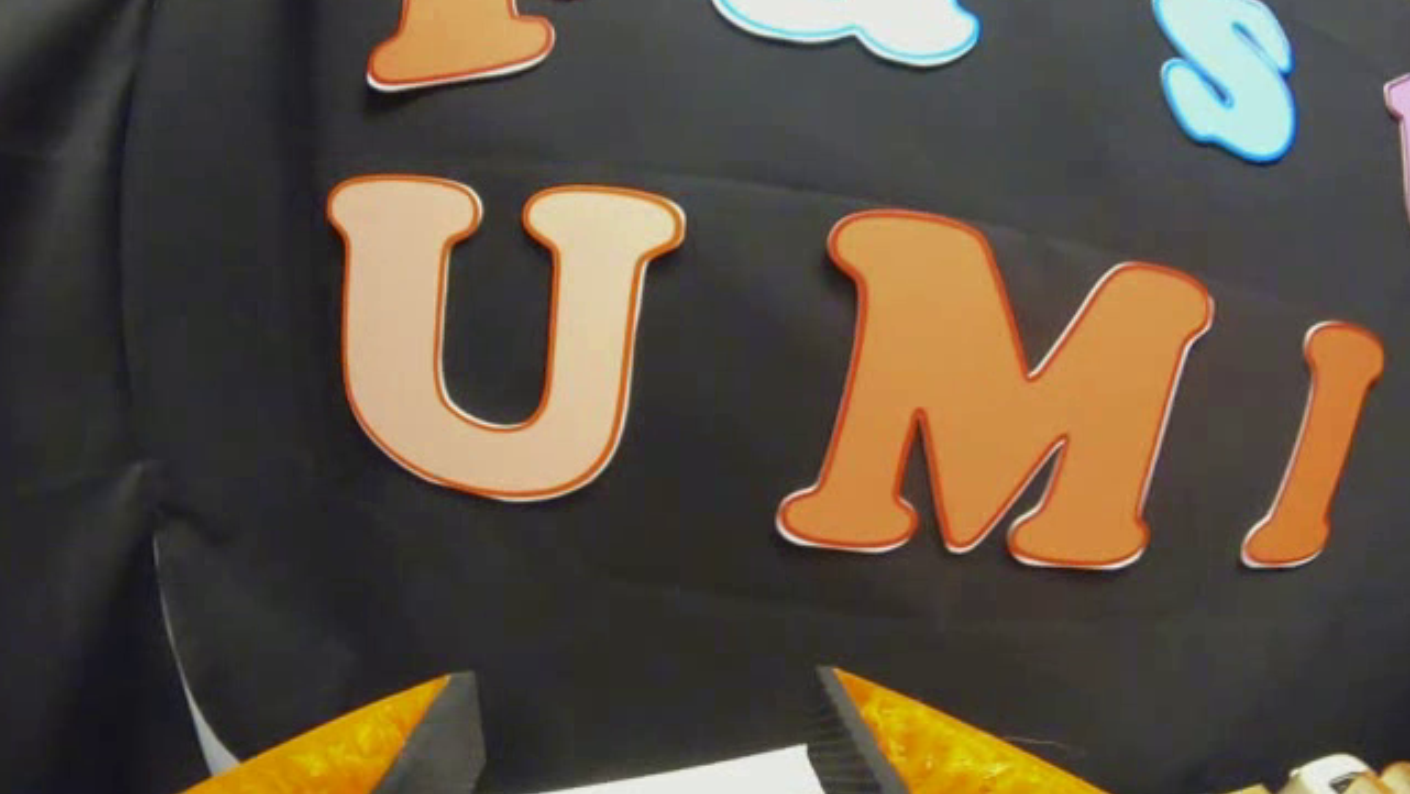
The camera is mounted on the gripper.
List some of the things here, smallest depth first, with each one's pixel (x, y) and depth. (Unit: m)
orange letter: [938, 355]; 0.523 m
orange letter: [399, 234]; 0.578 m

